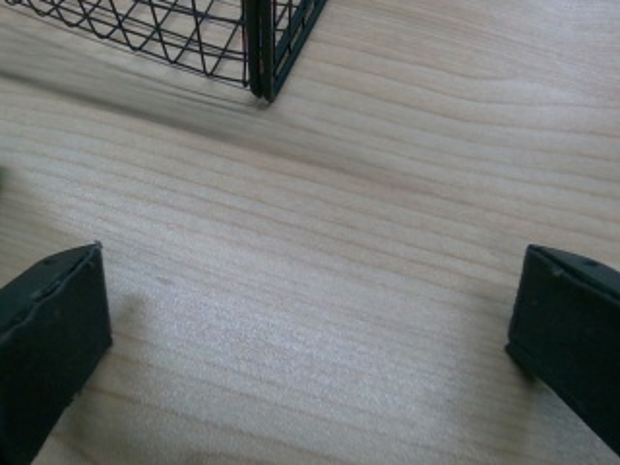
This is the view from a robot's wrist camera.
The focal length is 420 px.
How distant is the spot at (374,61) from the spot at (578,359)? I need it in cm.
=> 10.3 cm.
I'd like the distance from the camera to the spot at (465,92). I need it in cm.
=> 13.5 cm.
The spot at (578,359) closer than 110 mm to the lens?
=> Yes.
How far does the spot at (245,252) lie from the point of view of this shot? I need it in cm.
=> 10.5 cm.
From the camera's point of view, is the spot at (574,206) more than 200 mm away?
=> No.
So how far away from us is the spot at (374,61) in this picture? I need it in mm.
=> 139 mm.
